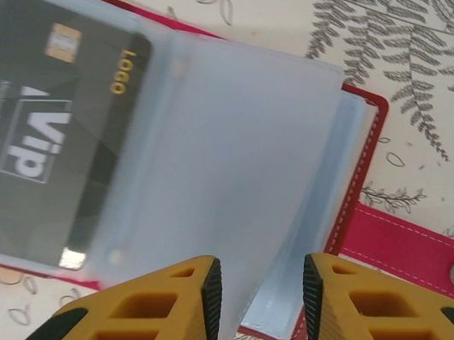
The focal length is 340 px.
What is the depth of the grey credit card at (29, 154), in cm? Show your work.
Actual span ≈ 8.7 cm
Endpoints: (2, 253), (70, 11)
Apparent span = sqrt((70 - 2)^2 + (253 - 11)^2) = 251 px
Distance from the camera = focal length * actual span / apparent span = 340 * 8.7 / 251 = 11.8 cm
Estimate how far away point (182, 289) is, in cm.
7.1
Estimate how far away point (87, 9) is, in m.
0.112
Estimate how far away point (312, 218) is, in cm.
13.3
